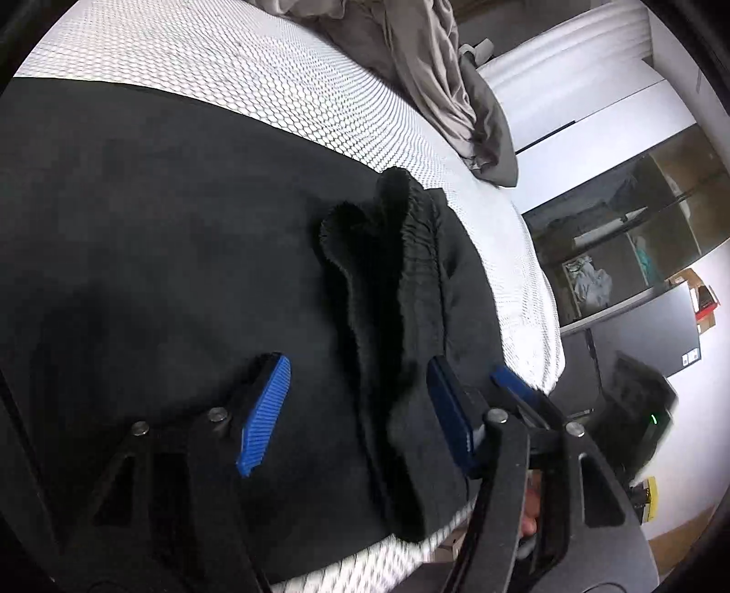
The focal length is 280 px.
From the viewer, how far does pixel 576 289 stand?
201.0 cm

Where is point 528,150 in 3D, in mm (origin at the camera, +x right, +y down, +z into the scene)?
(1397, -1186, 1806)

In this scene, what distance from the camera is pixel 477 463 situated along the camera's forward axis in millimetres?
68

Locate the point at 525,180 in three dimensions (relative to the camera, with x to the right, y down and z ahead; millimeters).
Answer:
(1385, -942, 1913)

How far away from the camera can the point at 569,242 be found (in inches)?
75.72

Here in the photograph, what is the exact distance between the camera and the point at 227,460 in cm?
6.1

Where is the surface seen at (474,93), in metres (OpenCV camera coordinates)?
(0.367, -0.632, 0.672)

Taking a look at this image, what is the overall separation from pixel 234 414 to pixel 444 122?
2.745ft

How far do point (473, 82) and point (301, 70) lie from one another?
683 mm

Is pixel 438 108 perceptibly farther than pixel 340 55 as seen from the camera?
Yes

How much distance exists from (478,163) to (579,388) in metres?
2.210

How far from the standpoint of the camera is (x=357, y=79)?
0.408 metres

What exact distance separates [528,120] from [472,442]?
2670 millimetres

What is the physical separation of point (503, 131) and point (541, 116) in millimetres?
1734

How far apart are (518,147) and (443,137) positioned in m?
1.767

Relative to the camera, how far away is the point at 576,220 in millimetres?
1807

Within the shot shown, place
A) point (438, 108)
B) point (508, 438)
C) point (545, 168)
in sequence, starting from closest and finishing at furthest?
point (508, 438), point (438, 108), point (545, 168)

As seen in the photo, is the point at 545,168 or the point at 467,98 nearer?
the point at 467,98

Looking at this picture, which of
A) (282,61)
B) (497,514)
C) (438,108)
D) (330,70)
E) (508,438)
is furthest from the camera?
(438,108)

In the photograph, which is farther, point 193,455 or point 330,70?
point 330,70

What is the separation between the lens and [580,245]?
1872 mm

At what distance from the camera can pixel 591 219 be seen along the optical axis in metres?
1.715

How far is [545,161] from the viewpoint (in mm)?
1754
